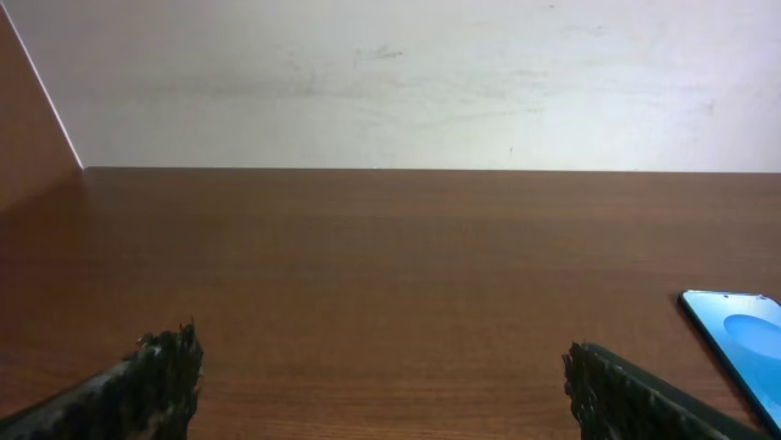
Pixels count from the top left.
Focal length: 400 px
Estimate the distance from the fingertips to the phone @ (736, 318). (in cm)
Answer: 37.0 centimetres.
